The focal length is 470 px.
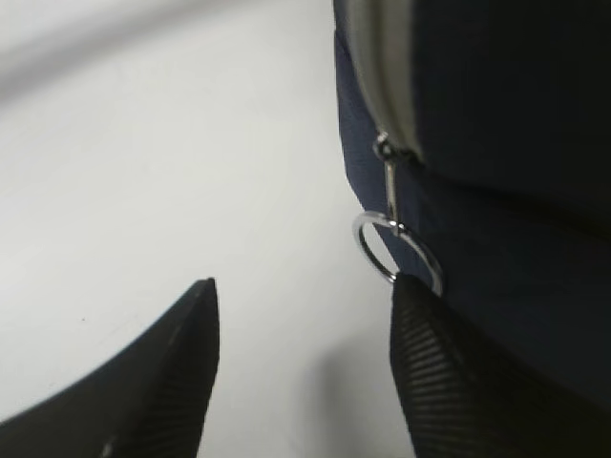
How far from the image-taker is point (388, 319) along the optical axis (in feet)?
0.594

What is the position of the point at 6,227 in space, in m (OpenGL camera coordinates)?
(-0.167, -0.009, -0.262)

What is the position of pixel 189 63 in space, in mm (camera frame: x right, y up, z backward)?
(-84, 105, -332)

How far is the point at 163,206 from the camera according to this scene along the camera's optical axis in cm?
24.6

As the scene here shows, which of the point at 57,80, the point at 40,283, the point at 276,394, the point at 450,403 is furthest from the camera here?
the point at 57,80

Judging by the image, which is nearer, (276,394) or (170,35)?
(276,394)

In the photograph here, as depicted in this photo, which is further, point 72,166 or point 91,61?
point 91,61

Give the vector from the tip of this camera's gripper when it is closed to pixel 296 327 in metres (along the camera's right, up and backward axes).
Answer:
(-0.003, -0.021, -0.066)

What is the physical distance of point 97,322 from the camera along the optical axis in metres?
0.209

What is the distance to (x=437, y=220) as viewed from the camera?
0.110 meters

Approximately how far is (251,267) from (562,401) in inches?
6.08

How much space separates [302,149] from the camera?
252 millimetres

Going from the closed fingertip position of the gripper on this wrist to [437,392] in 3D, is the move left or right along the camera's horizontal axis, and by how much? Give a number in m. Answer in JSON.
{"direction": "right", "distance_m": 0.025}

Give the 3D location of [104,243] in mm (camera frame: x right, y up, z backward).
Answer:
(-103, -16, -238)

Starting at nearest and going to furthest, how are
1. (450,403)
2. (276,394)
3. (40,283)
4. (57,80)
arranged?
1. (450,403)
2. (276,394)
3. (40,283)
4. (57,80)

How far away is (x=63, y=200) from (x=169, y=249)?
8.4 cm

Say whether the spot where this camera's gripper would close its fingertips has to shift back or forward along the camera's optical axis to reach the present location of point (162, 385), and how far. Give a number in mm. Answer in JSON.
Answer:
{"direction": "back", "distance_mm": 43}

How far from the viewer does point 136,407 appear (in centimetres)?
6.7

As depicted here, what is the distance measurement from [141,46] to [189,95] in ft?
0.301

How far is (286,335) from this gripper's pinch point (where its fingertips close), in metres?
0.069

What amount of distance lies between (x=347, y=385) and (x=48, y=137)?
0.257 meters

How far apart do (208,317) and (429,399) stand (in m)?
0.050

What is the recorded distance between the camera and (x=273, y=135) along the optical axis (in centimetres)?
26.4

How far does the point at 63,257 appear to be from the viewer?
0.238 metres

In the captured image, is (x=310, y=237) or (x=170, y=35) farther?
(x=170, y=35)

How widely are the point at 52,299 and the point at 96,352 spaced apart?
0.043 meters

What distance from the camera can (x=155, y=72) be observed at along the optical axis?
1.094ft
